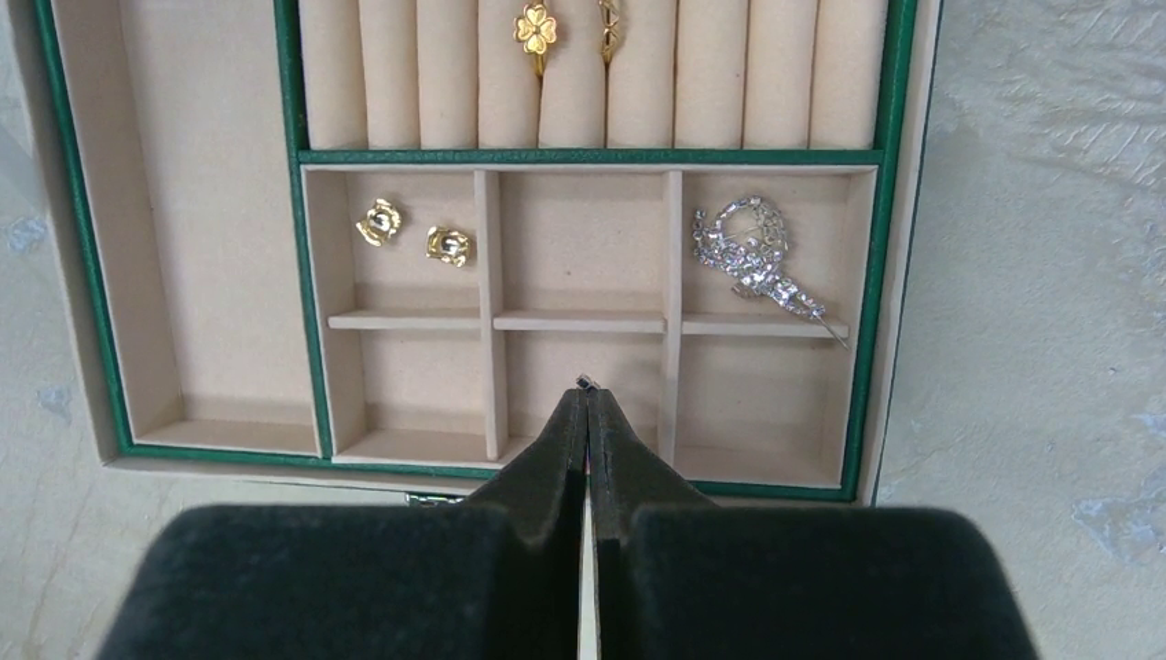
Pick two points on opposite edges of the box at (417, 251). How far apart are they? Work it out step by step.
Actual size ≈ 22.1 cm
Edge pixels: (61, 251), (908, 251)
Apparent size = 908 − 61 = 847 px
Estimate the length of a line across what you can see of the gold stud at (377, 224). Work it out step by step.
Actual size ≈ 1.3 cm
Edge pixels: (365, 240), (393, 206)
Apparent size = √((393 − 365)² + (240 − 206)²) = 44 px
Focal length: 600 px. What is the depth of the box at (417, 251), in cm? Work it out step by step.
Depth = focal length × actual size ÷ apparent size = 600 × 22.1 ÷ 847 = 15.7 cm
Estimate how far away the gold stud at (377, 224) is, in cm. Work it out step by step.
Depth = focal length × actual size ÷ apparent size = 600 × 1.3 ÷ 44 = 17.7 cm
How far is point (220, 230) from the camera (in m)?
0.177
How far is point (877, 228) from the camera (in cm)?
14.1
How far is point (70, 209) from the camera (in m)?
0.161
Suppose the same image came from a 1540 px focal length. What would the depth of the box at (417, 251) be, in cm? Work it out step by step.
Depth = focal length × actual size ÷ apparent size = 1540 × 22.1 ÷ 847 = 40.2 cm
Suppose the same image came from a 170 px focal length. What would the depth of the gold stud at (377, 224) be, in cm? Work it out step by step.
Depth = focal length × actual size ÷ apparent size = 170 × 1.3 ÷ 44 = 5.0 cm
